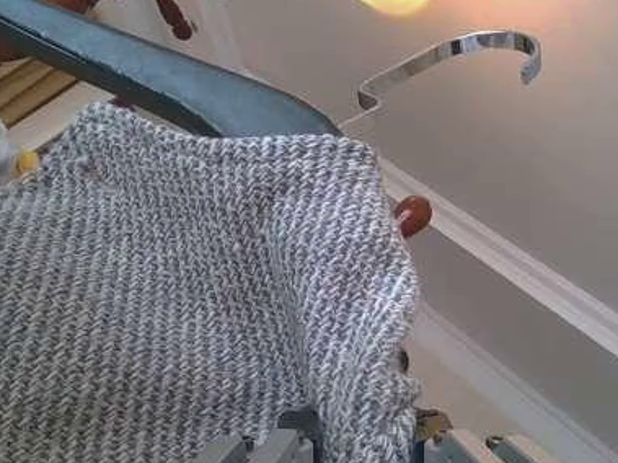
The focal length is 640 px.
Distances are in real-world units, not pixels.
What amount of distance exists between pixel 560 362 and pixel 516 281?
1.728ft

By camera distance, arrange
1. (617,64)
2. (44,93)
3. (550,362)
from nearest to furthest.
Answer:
(617,64), (550,362), (44,93)

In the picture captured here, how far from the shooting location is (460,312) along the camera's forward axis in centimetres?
378.8

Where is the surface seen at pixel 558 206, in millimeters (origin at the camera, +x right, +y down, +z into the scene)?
(1038, -104, 2639)

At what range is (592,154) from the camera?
7.561ft

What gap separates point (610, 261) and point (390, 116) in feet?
4.114

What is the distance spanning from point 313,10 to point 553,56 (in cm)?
142.5

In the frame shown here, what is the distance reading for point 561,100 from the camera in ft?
7.422

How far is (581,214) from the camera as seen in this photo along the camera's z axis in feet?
8.398

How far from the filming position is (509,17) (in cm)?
222.8

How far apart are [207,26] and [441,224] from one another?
2.006 m

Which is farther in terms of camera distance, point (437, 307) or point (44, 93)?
point (44, 93)

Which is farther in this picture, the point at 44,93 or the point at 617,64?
the point at 44,93

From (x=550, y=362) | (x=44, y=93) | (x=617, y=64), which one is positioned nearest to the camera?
(x=617, y=64)

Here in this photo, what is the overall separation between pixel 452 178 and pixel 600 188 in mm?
896

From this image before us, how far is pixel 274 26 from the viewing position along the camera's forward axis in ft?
12.126

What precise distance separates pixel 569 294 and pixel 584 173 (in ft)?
2.415

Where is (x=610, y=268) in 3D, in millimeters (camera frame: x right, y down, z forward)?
(1260, 154, 2619)

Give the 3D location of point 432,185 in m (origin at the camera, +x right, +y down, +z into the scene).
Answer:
(0.650, -0.240, 3.361)

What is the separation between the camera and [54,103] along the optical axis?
512.1 cm

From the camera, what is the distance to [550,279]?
2.964 metres

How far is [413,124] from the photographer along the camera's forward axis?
10.372 feet
